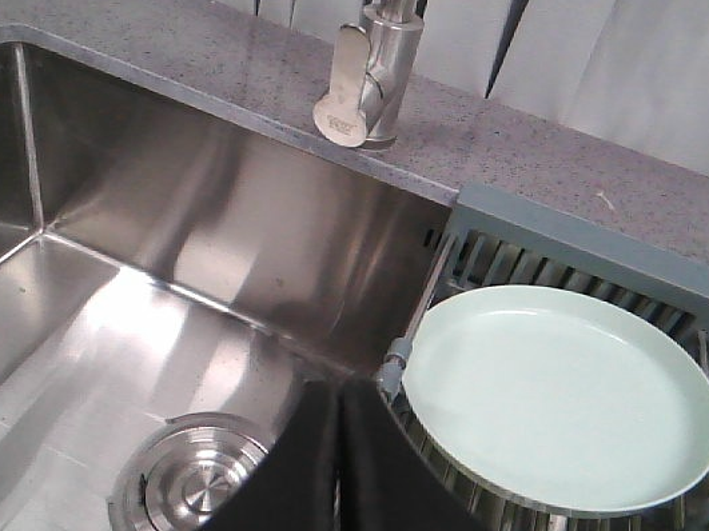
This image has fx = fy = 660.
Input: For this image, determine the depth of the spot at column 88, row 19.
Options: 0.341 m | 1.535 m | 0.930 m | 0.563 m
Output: 0.563 m
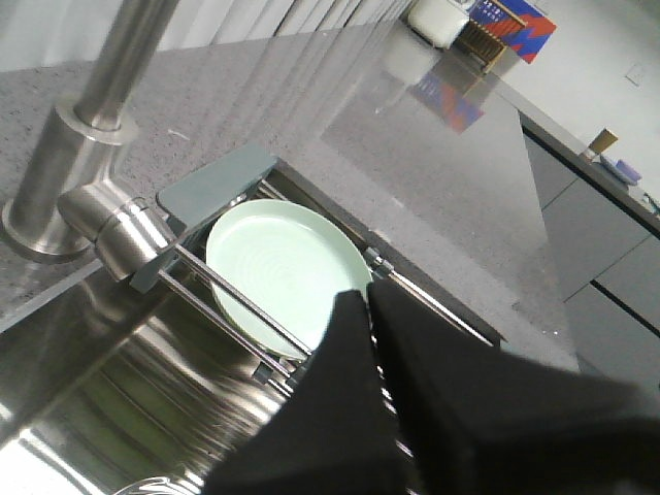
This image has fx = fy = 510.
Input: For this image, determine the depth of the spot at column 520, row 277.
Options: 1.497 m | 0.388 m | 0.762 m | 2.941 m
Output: 0.762 m
